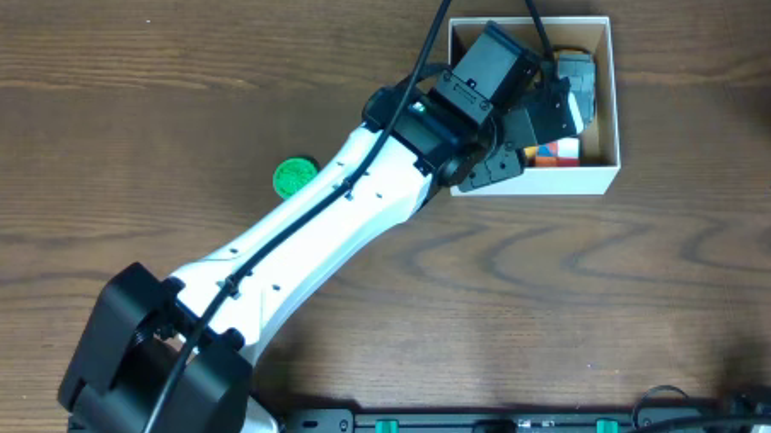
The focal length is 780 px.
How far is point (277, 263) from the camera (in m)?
0.451
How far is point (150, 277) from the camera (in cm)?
42.3
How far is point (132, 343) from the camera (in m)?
0.461
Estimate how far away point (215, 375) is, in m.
0.399
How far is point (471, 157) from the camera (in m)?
0.559
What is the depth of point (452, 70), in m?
0.598
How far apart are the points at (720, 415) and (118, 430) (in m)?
0.539
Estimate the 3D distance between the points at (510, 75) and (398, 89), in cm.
9.4
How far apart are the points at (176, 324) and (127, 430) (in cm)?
6.2
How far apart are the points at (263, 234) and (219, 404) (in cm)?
10.1
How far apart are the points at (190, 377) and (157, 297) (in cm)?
4.7
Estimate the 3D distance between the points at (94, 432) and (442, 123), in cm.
28.6
